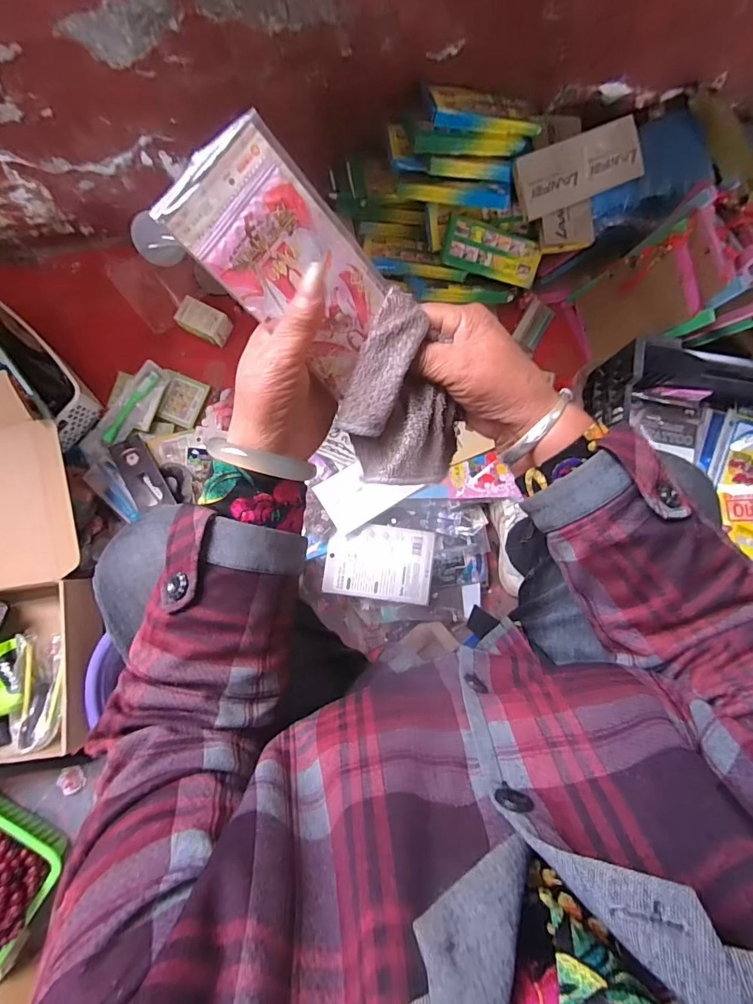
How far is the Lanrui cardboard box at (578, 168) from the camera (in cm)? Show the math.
Edges: (515, 192), (640, 144)
Actual span: about 21.4 cm
Apparent span = sqrt((640 - 515)^2 + (192 - 144)^2) = 134 px
Focal length: about 440 px
Distance = focal length * actual span / apparent span = 440 * 21.4 / 134 = 70.3 cm
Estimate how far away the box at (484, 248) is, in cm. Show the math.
Edges: (444, 237), (537, 268)
Actual span: about 16.9 cm
Apparent span = sqrt((537 - 444)^2 + (268 - 237)^2) = 98 px
Distance = focal length * actual span / apparent span = 440 * 16.9 / 98 = 75.9 cm
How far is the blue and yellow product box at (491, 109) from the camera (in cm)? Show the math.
Edges: (429, 105), (540, 119)
Actual span: about 16.7 cm
Apparent span = sqrt((540 - 429)^2 + (119 - 105)^2) = 112 px
Distance = focal length * actual span / apparent span = 440 * 16.7 / 112 = 65.6 cm
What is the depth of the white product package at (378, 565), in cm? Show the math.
Edges: (325, 555), (432, 569)
Actual span: about 18.2 cm
Apparent span = sqrt((432 - 325)^2 + (569 - 555)^2) = 108 px
Distance = focal length * actual span / apparent span = 440 * 18.2 / 108 = 74.1 cm
